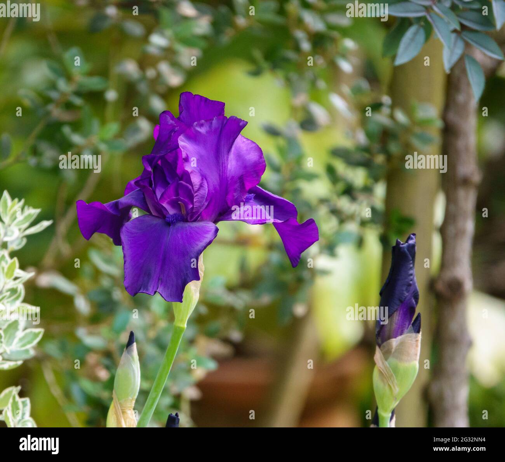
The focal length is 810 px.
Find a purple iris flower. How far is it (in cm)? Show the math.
Location: (192, 199)
Endpoints: (123, 249), (260, 150)
Apparent size = sqrt((260 - 123)^2 + (249 - 150)^2) = 169 px
True size: about 8.6 cm
Depth = focal length * true size / apparent size = 810 * 8.6 / 169 = 41.2 cm
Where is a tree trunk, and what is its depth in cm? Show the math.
Location: (415, 207)
Endpoints: (412, 426), (430, 40)
Apparent size = sqrt((430 - 412)^2 + (426 - 40)^2) = 386 px
True size: about 34.0 cm
Depth = focal length * true size / apparent size = 810 * 34.0 / 386 = 71.3 cm
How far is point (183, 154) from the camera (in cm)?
40.8
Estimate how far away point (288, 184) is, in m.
0.76
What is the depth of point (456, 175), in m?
0.71
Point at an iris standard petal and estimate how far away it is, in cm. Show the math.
Location: (221, 161)
Endpoints: (212, 119), (229, 208)
Apparent size = sqrt((229 - 212)^2 + (208 - 119)^2) = 91 px
True size: about 4.6 cm
Depth = focal length * true size / apparent size = 810 * 4.6 / 91 = 40.9 cm
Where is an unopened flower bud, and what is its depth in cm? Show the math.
Location: (397, 332)
Endpoints: (388, 425), (411, 234)
Apparent size = sqrt((411 - 388)^2 + (425 - 234)^2) = 192 px
True size: about 9.9 cm
Depth = focal length * true size / apparent size = 810 * 9.9 / 192 = 41.8 cm
